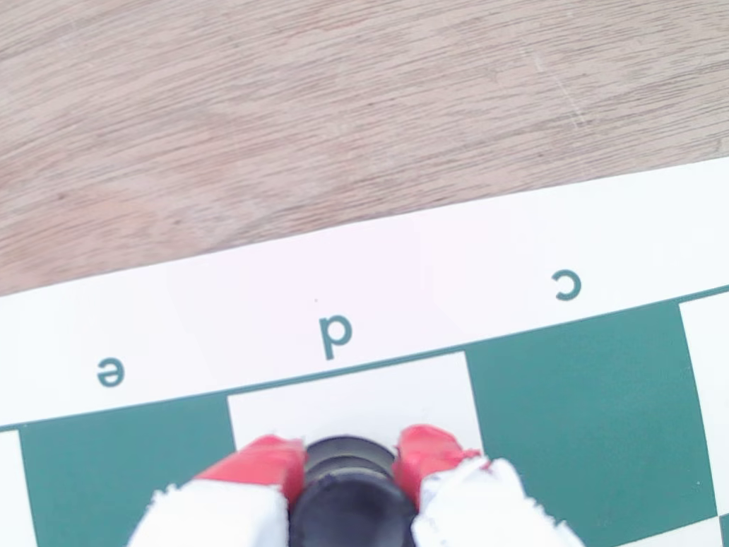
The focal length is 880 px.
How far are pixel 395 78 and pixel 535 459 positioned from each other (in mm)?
68

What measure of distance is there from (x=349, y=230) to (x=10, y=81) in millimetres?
72

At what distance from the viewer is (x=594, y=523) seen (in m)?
0.13

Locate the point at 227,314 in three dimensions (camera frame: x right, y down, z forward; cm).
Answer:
(-2.2, 0.7, 13.9)

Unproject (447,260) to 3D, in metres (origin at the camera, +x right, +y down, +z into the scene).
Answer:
(0.013, -0.002, 0.140)

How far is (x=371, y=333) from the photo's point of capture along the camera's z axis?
13.8cm

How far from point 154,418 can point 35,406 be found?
0.02 m

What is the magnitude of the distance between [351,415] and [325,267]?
24 mm

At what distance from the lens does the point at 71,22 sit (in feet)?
0.50

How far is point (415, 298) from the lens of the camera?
0.454 ft

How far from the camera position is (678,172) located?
0.463 ft

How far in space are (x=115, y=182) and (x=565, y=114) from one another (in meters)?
0.08

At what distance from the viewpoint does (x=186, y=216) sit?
0.14 meters

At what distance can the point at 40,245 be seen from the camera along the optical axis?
144 mm

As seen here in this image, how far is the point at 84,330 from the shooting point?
14.0cm

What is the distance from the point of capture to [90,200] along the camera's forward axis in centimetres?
14.6

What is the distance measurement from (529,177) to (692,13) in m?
0.05

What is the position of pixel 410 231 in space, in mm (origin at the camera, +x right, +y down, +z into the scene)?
(7, -7, 141)
